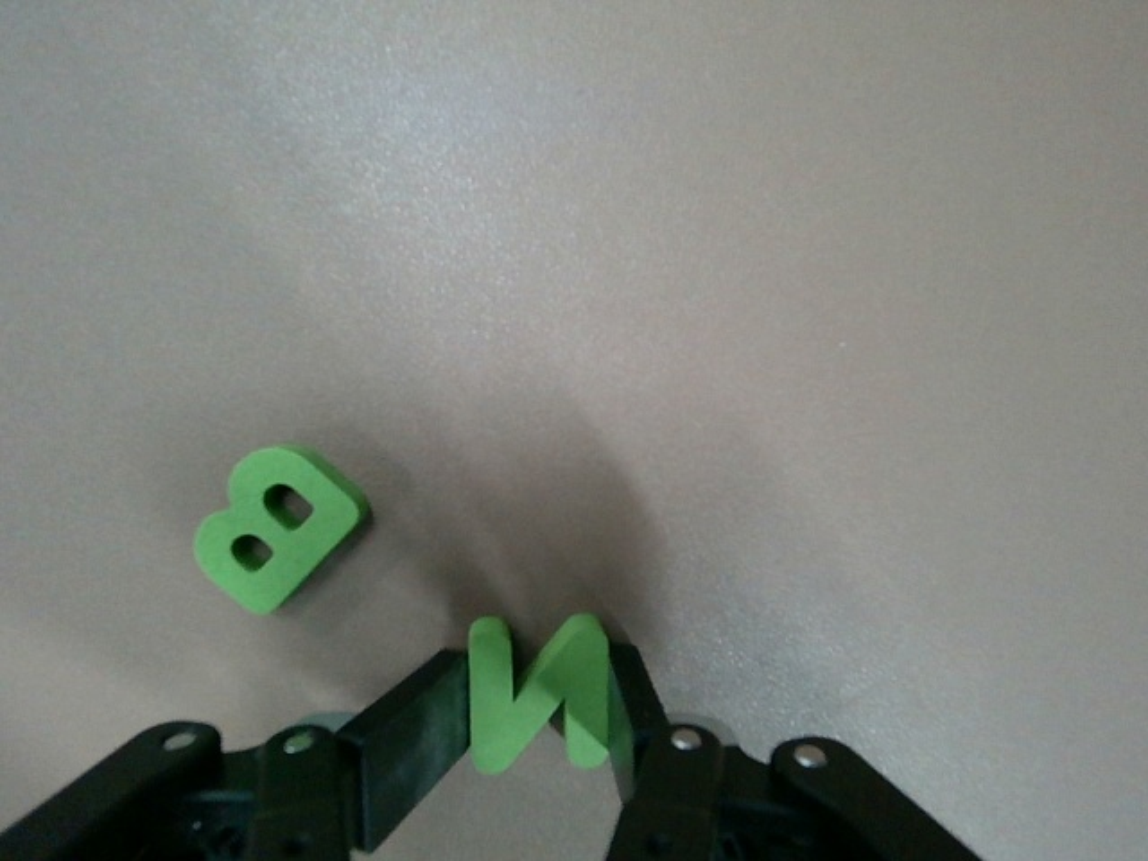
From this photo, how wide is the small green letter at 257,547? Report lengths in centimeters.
Roughly 3.2cm
